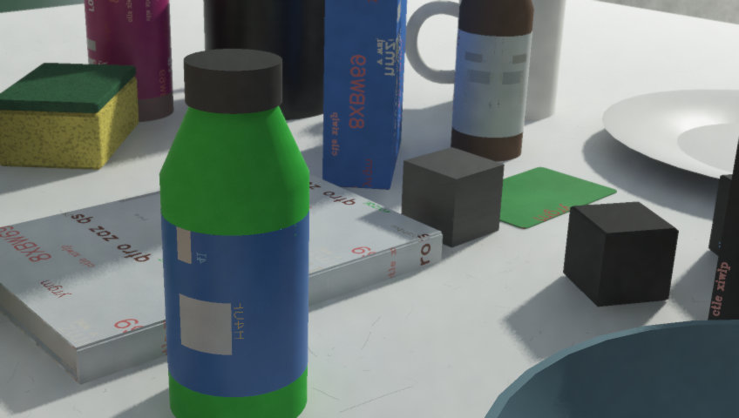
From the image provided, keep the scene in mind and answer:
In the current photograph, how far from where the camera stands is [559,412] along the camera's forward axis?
0.288 meters

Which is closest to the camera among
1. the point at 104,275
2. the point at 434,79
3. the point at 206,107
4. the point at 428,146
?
the point at 206,107

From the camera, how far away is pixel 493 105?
59.5 centimetres

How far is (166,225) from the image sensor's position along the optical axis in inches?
12.47

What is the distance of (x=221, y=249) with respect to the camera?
1.009 feet

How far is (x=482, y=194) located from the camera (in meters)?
0.488

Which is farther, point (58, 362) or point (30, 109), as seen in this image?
point (30, 109)

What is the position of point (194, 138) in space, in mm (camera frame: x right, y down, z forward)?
(-53, -21, 306)

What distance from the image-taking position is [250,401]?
32.8cm

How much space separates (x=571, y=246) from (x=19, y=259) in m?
0.235

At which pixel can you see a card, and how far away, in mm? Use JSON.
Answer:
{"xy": [545, 196], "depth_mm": 552}

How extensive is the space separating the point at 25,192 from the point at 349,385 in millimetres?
254

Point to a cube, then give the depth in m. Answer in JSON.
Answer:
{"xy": [620, 252], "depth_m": 0.421}

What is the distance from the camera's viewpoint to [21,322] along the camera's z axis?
0.398 metres

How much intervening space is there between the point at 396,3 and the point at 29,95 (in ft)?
0.699

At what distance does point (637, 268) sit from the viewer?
1.398 feet

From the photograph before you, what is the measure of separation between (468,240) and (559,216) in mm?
63

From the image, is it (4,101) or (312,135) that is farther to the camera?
(312,135)

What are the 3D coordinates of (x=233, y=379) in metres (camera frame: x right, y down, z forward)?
(-0.043, 0.054, 0.324)
